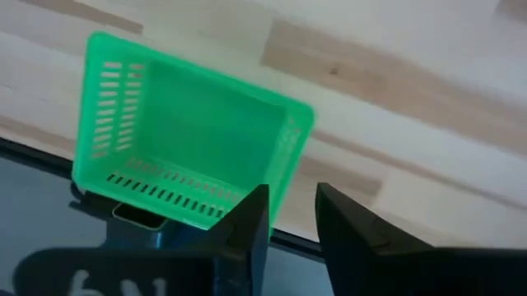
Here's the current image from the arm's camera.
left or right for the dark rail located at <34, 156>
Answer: left
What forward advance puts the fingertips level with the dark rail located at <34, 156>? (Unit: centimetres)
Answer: approximately 14.7 centimetres
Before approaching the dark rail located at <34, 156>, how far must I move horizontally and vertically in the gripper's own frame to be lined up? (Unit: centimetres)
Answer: left 24.2 centimetres / down 4.4 centimetres
